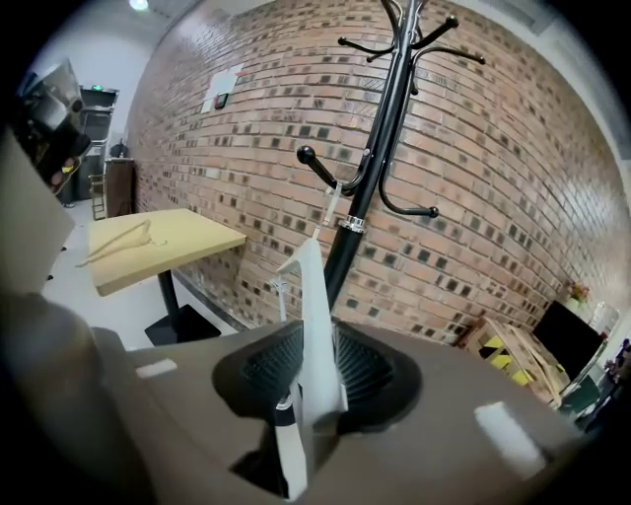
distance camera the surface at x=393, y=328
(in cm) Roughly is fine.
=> Roughly 57 cm
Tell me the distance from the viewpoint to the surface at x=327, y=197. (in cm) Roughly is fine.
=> Roughly 52 cm
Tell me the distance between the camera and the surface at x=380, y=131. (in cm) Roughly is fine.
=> Roughly 20 cm
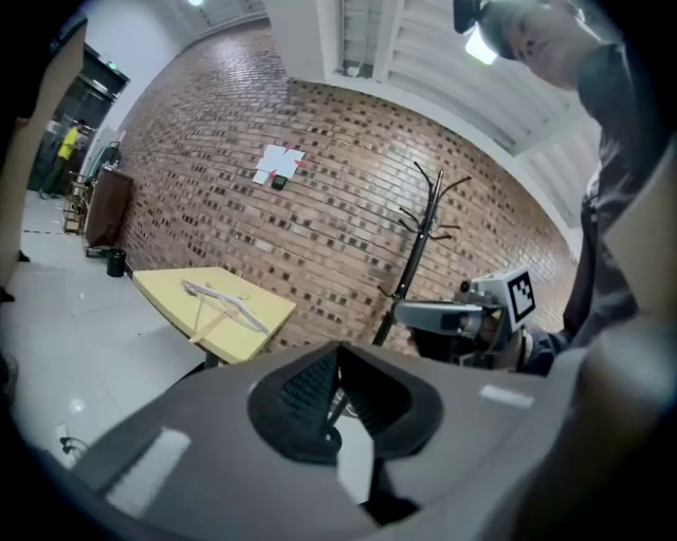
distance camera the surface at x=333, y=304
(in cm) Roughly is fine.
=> Roughly 95 cm
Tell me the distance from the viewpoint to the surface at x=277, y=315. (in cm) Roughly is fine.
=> Roughly 70 cm
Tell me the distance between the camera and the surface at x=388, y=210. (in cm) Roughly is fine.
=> Roughly 93 cm
